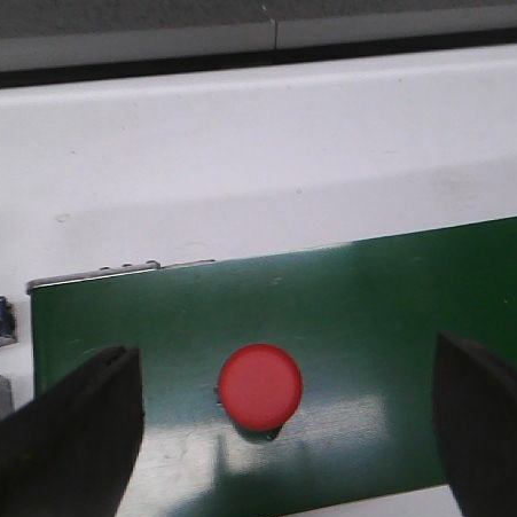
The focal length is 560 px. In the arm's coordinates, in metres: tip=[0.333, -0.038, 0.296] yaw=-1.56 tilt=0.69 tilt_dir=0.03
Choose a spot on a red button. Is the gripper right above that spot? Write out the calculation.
Red button: pixel (260, 384)
Going straight down, the gripper lands at: (276, 433)
Gap right in the picture ≈ -0.009 m
Gap up in the picture ≈ 0.020 m
Picture right, in the arm's axes = (cos(yaw), sin(yaw)) = (cos(-1.56), sin(-1.56)) = (0.011, -1.000)
Picture up, in the arm's axes = (-sin(yaw), cos(yaw)) = (1.000, 0.011)
Move = gap right × picture right + gap up × picture up = -0.009 × (0.011, -1.000) + 0.020 × (1.000, 0.011) = (0.020, 0.009) m
Target = tip + move = (0.333, -0.038) + (0.020, 0.009) = (0.353, -0.029) m
Distance to move = √(0.020² + 0.009²) = 0.022 m
Lined up (within 0.02 m)? 0.022 ≥ 0.02, so no
